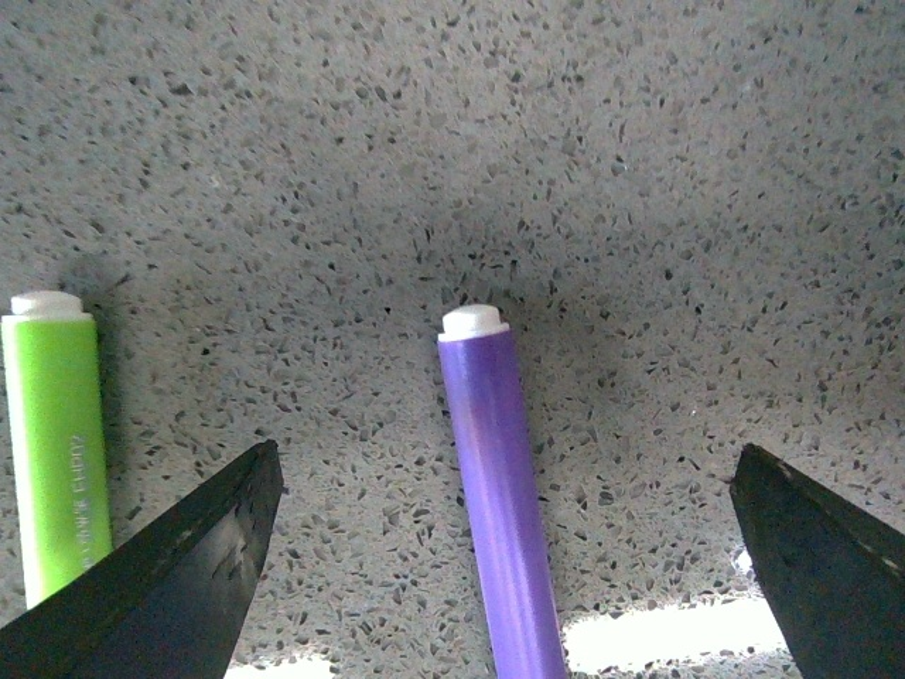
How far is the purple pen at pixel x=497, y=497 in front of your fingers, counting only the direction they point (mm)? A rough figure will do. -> 9
